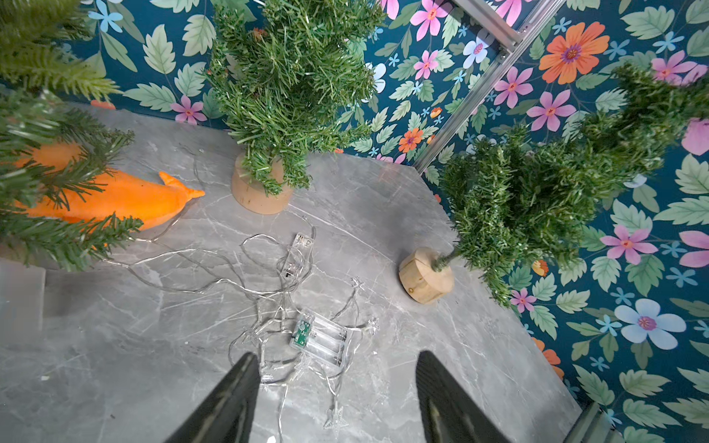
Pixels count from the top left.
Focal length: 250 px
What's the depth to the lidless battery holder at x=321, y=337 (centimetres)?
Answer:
35.6 centimetres
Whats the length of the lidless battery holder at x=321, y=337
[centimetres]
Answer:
8.0 centimetres
